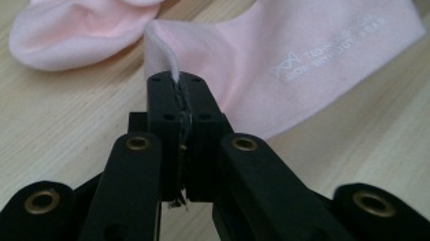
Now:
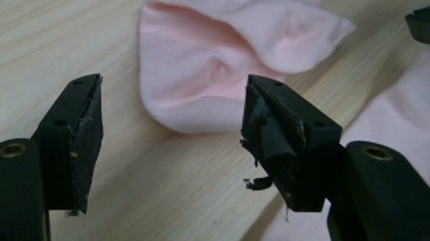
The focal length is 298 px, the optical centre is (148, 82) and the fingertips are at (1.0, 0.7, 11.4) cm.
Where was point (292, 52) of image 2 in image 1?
out of view
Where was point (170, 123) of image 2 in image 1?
[32, 63]
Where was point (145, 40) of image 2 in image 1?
[29, 8]
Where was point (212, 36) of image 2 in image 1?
out of view
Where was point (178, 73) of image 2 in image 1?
[42, 23]
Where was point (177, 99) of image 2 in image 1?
[40, 44]
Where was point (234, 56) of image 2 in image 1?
[97, 1]
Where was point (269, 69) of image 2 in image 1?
[134, 7]
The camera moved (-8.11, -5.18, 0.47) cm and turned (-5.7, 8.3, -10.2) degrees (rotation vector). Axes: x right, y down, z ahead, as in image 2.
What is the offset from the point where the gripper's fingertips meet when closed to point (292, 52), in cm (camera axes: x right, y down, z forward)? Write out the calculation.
In image 1: out of view, so can't triangulate
Depth by eye ≈ 14.7 cm
Right of the camera = (x - centre x) · depth / focal length = (292 - 148) · 14.7 / 298 = 7.1 cm
Down from the camera = (y - centre y) · depth / focal length = (52 - 82) · 14.7 / 298 = -1.5 cm
From the fingertips = (right, down, depth) - fingertips = (7.1, -1.5, 14.7) - (1.0, 0.7, 11.4) = (6.1, -2.2, 3.3) cm
Is that point where the fingertips would close? no
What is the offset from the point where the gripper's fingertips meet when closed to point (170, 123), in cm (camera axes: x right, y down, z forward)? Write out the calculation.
In image 1: (32, 63)
Lens distortion: small
With the camera's turn undone = (32, 63) rotated by (5.7, -8.3, 10.2) degrees = (-15, 4)
Parallax in x = -15 - 170 = -185 px
Pixels from centre = -15 - 148 = -163 px
Depth = (focal length · move right - pixels from centre · move ahead) / parallax = (298 · (-8.11) - (-163) · 0.47) / (-185) = (-2416.78 - (-76.61)) / (-185) = -2340.17 / (-185) = 12.6 cm
Right of the camera = (x - centre x) · depth / focal length = (170 - 148) · 12.6 / 298 = 0.9 cm
Down from the camera = (y - centre y) · depth / focal length = (123 - 82) · 12.6 / 298 = 1.7 cm
From the fingertips = (right, down, depth) - fingertips = (0.9, 1.7, 12.6) - (1.0, 0.7, 11.4) = (-0.1, 1.0, 1.2) cm
Is that point where the fingertips would close? maybe
